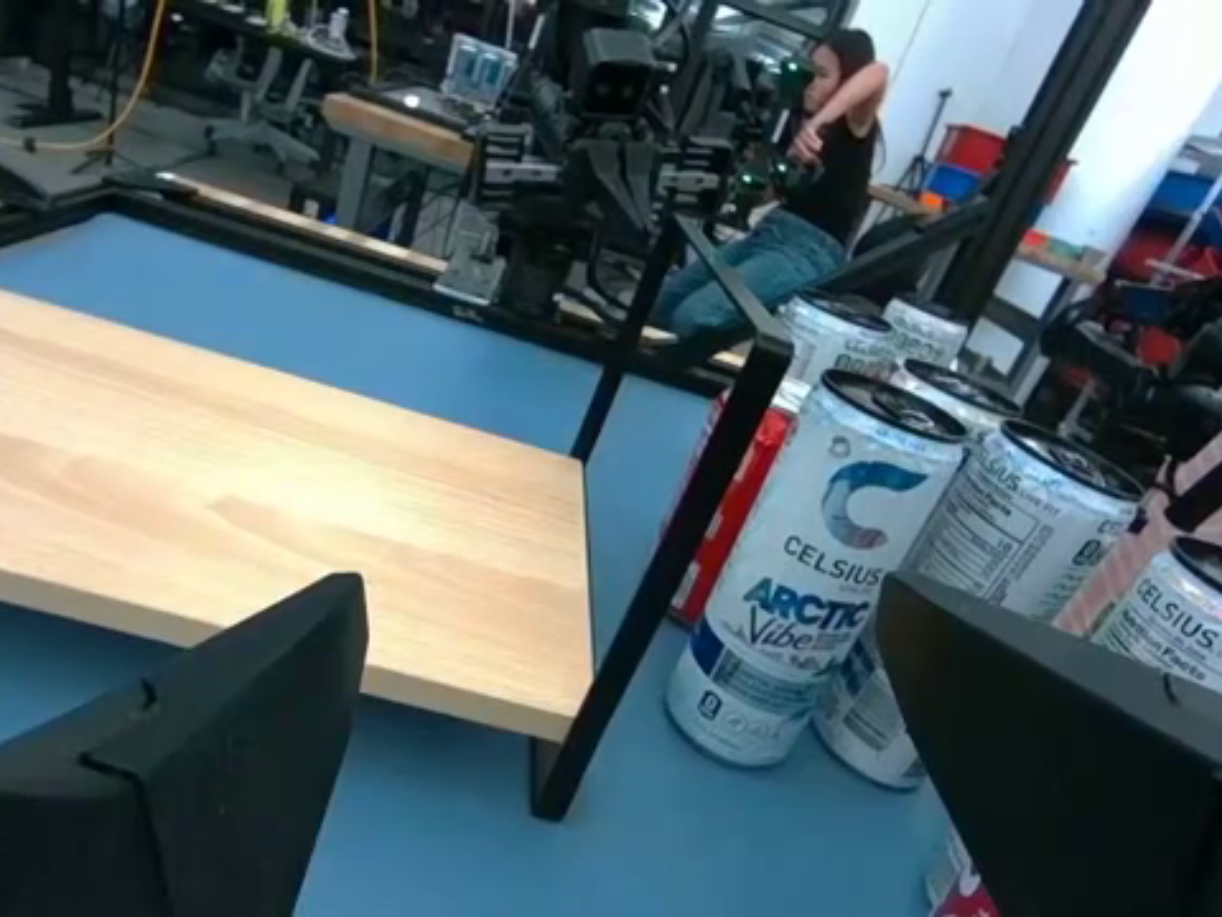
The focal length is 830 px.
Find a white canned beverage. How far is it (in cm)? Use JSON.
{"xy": [864, 467], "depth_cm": 28.0}
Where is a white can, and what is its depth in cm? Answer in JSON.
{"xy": [933, 334], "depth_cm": 58.1}
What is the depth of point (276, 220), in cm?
78.6
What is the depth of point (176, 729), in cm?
6.4
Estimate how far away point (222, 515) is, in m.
0.296
